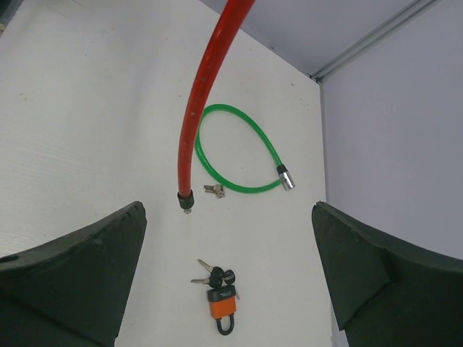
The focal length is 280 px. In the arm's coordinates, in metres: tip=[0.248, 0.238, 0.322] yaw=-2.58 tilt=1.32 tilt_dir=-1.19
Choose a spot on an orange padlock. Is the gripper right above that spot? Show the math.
Orange padlock: at (222, 303)
Spot straight below the gripper: (101, 255)
Offset right in the image ≈ 0.184 m
Offset up in the image ≈ -0.063 m
Image right, in the arm's axes = (cos(yaw), sin(yaw)) = (cos(-2.58), sin(-2.58)) = (-0.846, -0.533)
Image up, in the arm's axes = (-sin(yaw), cos(yaw)) = (0.533, -0.846)
Move = offset right × image right + offset up × image up = 0.184 × (-0.846, -0.533) + (-0.063) × (0.533, -0.846) = (-0.189, -0.045) m
Target = tip + move = (0.248, 0.238) + (-0.189, -0.045) = (0.059, 0.193) m
Length of the move = √((-0.189)² + (-0.045)²) = 0.194 m
Lined up (within 0.02 m)? 0.194 ≥ 0.02, so no
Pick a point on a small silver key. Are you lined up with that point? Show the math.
Small silver key: at (215, 189)
Spot straight below the gripper: (101, 255)
Offset right in the image ≈ 0.178 m
Offset up in the image ≈ 0.131 m
Image right, in the arm's axes = (cos(yaw), sin(yaw)) = (cos(-2.58), sin(-2.58)) = (-0.846, -0.533)
Image up, in the arm's axes = (-sin(yaw), cos(yaw)) = (0.533, -0.846)
Move = offset right × image right + offset up × image up = 0.178 × (-0.846, -0.533) + 0.131 × (0.533, -0.846) = (-0.081, -0.206) m
Target = tip + move = (0.248, 0.238) + (-0.081, -0.206) = (0.167, 0.032) m
Length of the move = √((-0.081)² + (-0.206)²) = 0.221 m
Lined up (within 0.02 m)? 0.221 ≥ 0.02, so no
